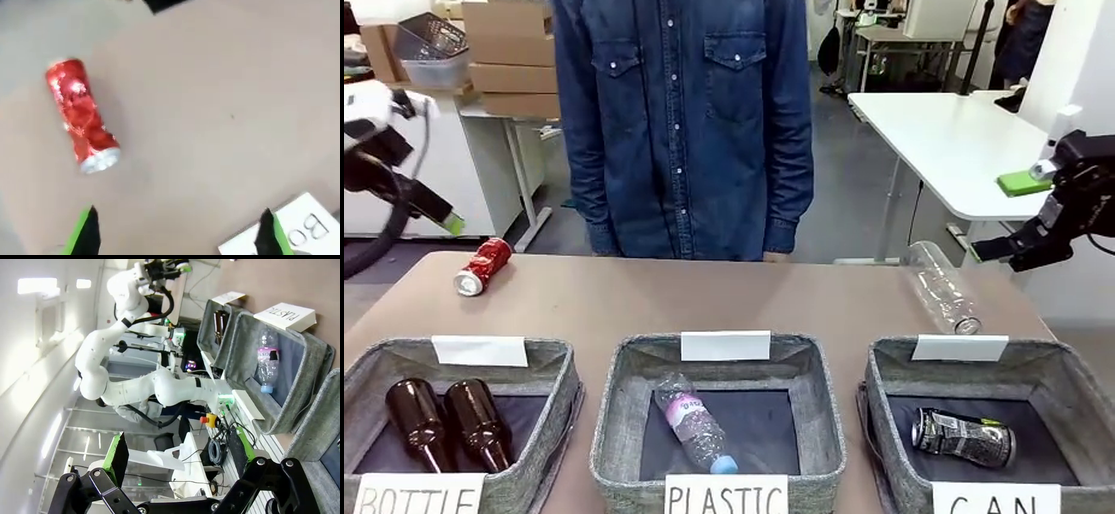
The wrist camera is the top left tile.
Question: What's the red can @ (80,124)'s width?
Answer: Around 4.2 centimetres.

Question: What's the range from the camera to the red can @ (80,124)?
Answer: Around 30.5 centimetres.

